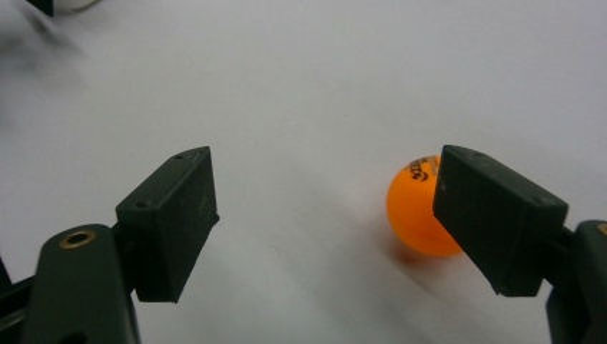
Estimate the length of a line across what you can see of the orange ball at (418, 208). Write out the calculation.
True span ≈ 3.7 cm
Edges: (408, 164), (429, 256)
Apparent span = √((429 - 408)² + (256 - 164)²) = 94 px
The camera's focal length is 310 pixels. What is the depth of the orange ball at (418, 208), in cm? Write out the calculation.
Depth = focal length × true span / apparent span = 310 × 3.7 / 94 = 12.2 cm
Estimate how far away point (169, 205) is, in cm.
7.4
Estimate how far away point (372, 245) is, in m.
0.142
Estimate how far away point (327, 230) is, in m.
0.150
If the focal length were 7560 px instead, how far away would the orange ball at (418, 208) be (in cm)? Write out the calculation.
Depth = focal length × true span / apparent span = 7560 × 3.7 / 94 = 297.6 cm
